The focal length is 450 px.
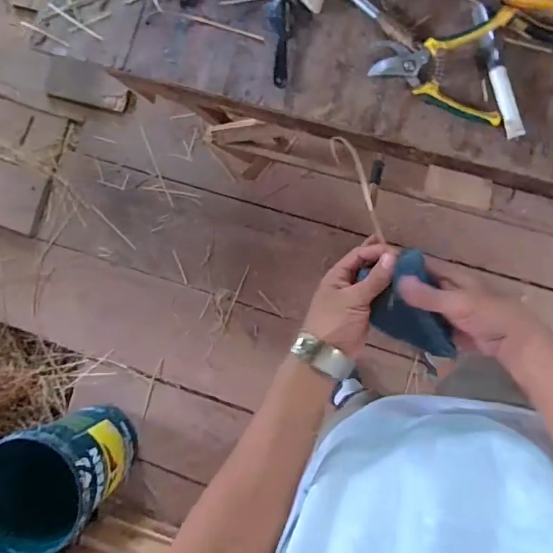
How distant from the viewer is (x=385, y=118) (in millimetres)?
590

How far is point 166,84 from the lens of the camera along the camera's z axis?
0.692 metres

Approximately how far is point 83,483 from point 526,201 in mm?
1335

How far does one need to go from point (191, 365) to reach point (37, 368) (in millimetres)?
541

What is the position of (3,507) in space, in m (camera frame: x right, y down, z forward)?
(-0.649, 0.548, 1.244)

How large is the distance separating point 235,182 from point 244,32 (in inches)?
27.48

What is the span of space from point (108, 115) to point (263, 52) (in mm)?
974

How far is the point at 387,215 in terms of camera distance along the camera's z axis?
1.253m

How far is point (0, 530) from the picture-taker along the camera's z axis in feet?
4.048

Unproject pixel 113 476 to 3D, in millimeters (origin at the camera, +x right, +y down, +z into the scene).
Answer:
(-430, 533, 1354)

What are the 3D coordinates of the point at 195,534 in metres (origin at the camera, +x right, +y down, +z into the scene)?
(-0.059, 0.197, 0.381)

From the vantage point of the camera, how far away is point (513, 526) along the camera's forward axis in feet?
0.960

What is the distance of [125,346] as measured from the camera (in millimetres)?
1499

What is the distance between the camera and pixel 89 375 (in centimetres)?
153.7

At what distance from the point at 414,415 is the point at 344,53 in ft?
1.593

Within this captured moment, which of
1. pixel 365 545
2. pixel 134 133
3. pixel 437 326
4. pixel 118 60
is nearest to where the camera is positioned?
pixel 365 545

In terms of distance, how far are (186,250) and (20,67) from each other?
858mm

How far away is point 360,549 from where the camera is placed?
0.310 m

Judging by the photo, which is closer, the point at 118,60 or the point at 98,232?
the point at 118,60

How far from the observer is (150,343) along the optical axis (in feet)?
4.851

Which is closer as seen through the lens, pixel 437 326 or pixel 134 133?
pixel 437 326

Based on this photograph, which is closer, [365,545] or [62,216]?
[365,545]

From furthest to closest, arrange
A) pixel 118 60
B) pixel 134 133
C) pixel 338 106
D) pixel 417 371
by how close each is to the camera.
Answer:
pixel 134 133, pixel 417 371, pixel 118 60, pixel 338 106
